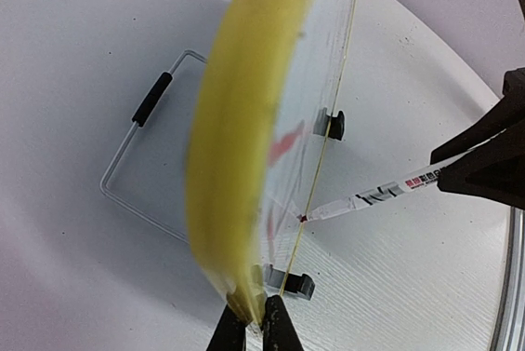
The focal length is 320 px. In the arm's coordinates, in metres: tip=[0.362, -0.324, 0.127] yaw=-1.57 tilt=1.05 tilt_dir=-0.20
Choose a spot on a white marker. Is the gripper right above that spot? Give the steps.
White marker: pixel (424, 178)
Going straight down, the gripper lands at: (199, 314)
Error right in the picture ≈ 0.098 m
Error up in the picture ≈ 0.063 m
Picture right, in the arm's axes = (cos(yaw), sin(yaw)) = (cos(-1.57), sin(-1.57)) = (0.001, -1.000)
Picture up, in the arm's axes = (-sin(yaw), cos(yaw)) = (1.000, 0.001)
Move = error right × picture right + error up × picture up = 0.098 × (0.001, -1.000) + 0.063 × (1.000, 0.001) = (0.063, -0.098) m
New position = tip + move = (0.362, -0.324) + (0.063, -0.098) = (0.425, -0.422) m
Distance to move = √(0.063² + (-0.098)²) = 0.117 m
Lined up (within 0.02 m)? 0.117 ≥ 0.02, so no
